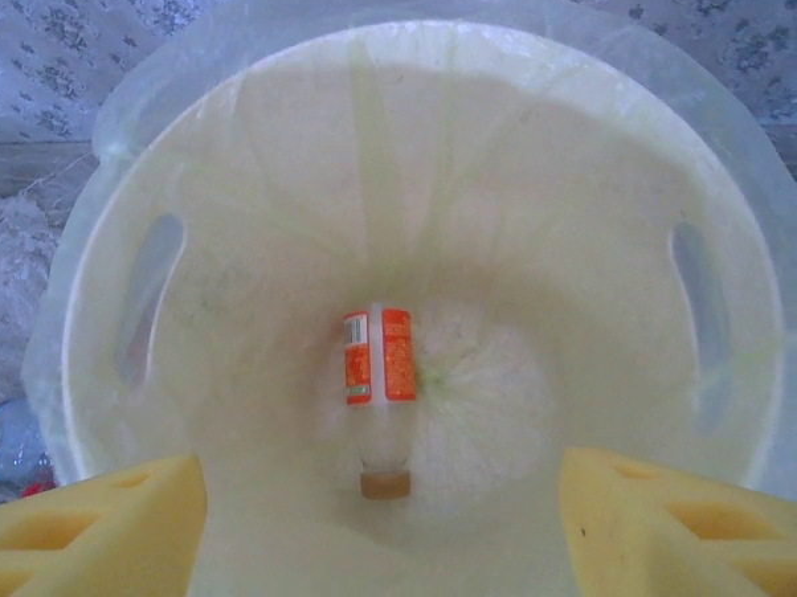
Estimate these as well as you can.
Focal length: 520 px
Give me the side offset to the bin at pixel (744, 360), measured from the fingertips.

5.0 in right

